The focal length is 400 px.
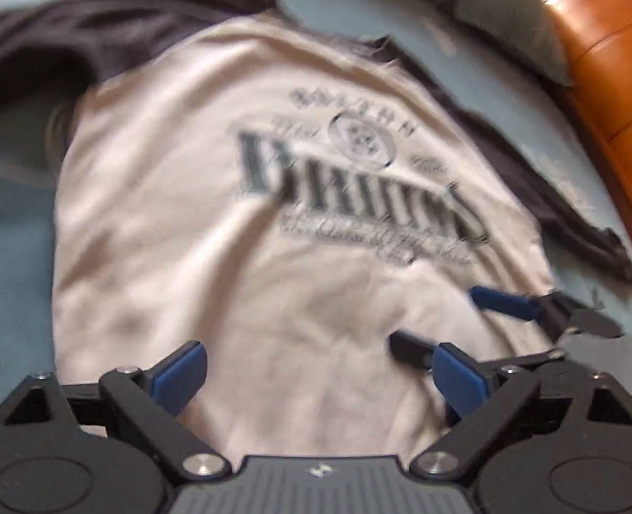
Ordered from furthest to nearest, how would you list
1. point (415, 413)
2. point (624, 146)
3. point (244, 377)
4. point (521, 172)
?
point (624, 146) > point (521, 172) > point (415, 413) > point (244, 377)

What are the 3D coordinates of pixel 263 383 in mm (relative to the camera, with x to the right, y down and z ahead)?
(-25, 60, 182)

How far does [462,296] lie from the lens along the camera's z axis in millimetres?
287

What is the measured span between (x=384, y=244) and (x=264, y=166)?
97 millimetres

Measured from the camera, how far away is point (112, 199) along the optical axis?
6.97 inches

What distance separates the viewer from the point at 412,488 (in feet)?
0.177

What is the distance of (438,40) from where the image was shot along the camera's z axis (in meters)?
0.616

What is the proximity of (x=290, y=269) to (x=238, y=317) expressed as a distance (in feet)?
0.147

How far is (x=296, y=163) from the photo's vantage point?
270 mm

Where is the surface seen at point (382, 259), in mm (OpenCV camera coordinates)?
(44, 2, 262)

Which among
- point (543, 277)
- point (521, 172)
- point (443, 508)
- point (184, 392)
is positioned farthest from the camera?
point (521, 172)

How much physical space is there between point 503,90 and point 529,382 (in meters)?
0.761

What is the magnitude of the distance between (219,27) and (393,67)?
0.217m

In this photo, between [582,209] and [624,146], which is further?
[624,146]

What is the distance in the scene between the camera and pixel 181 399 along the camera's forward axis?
11.9 cm

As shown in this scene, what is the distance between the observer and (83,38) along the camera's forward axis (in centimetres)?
18.1

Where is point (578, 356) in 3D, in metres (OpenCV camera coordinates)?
(0.154, 0.059, 0.191)

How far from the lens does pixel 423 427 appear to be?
21.0 centimetres

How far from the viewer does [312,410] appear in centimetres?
18.7

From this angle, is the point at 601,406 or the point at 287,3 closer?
the point at 601,406

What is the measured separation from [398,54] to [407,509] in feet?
1.592

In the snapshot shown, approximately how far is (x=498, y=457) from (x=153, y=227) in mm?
180

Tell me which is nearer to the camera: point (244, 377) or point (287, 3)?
point (244, 377)
